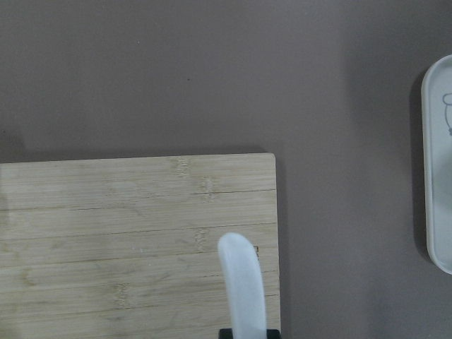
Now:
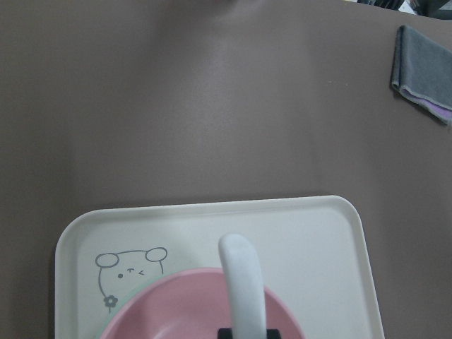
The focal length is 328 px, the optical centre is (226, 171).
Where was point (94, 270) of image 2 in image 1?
[442, 106]
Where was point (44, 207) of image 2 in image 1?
[404, 53]
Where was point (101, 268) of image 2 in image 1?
[446, 105]
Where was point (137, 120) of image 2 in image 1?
out of view
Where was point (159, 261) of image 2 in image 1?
out of view
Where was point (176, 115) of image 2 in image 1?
out of view
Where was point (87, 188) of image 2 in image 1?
[433, 37]
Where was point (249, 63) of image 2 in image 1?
out of view
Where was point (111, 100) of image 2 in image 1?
out of view
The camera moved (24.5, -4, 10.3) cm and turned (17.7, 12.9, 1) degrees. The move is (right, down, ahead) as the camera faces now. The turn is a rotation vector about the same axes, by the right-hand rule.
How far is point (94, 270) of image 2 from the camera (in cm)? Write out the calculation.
Same point in image 1: (442, 106)
Lens distortion: small
Without the rotation = (442, 106) rotated by (-17.7, -12.9, -1) degrees = (346, 207)
Disparity in x = 346 - 94 = 252 px
Pixels from centre = 346 - 226 = 120 px
Depth = (focal length * move right - pixels from centre * move ahead) / disparity = (328 * 24.5 - 120 * 10.3) / 252 = (8036 - 1236) / 252 = 6800 / 252 = 27.0 cm
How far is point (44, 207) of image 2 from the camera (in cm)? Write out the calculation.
Same point in image 1: (404, 53)
Lens distortion: small
Without the rotation = (404, 53) rotated by (-17.7, -12.9, -1) degrees = (309, 163)
Disparity in x = 309 - 44 = 265 px
Pixels from centre = 309 - 226 = 83 px
Depth = (focal length * move right - pixels from centre * move ahead) / disparity = (328 * 24.5 - 83 * 10.3) / 265 = (8036 - 854.9) / 265 = 7181.1 / 265 = 27.1 cm
